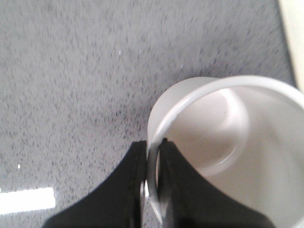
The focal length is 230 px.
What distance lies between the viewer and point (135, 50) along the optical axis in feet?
0.918

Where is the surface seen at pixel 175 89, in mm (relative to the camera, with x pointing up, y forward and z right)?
(14, 234, 23)

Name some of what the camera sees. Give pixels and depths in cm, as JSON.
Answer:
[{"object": "plate", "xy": [291, 38], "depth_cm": 24.2}, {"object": "bright white strip", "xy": [26, 200], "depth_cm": 29.3}, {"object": "white mug", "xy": [228, 142], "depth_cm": 20.0}]

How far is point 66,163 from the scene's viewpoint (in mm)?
286

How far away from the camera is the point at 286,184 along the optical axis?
14.6 centimetres

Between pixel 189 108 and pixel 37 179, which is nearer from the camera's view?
pixel 189 108

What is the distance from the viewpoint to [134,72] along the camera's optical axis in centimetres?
27.8

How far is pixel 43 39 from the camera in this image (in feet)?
1.003

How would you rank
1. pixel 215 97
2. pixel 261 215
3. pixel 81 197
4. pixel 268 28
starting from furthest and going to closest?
pixel 81 197
pixel 268 28
pixel 215 97
pixel 261 215

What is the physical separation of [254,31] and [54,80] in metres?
0.243

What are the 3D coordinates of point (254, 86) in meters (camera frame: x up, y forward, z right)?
(0.009, 0.125, 0.054)

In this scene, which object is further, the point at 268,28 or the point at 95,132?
the point at 95,132

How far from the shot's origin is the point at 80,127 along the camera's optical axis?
28.6 cm

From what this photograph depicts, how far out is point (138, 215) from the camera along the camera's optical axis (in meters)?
0.077

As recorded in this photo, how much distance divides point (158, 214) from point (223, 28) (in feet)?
0.707

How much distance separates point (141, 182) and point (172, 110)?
0.126ft

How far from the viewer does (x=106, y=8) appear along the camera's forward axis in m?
0.291

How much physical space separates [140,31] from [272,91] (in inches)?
7.70
